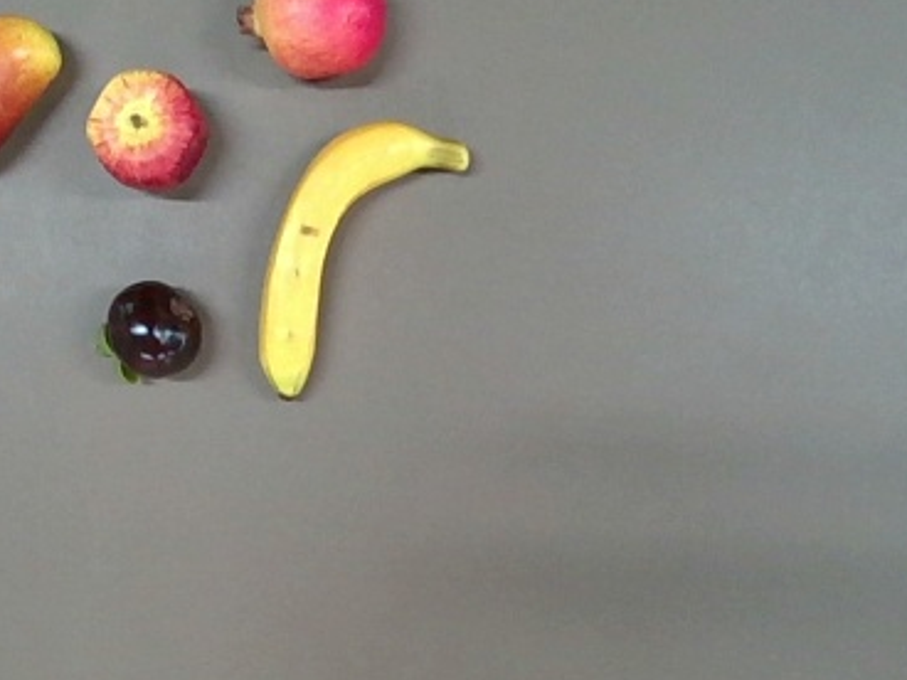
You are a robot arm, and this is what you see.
[request] From what you can see, is the small red apple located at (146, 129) narrow enough to fit between fingers opened to 0.09 m? (Y/N)
[reply] Y
[request] The small red apple is where the banana has to end up. Which way does it move, left or right?
[reply] left
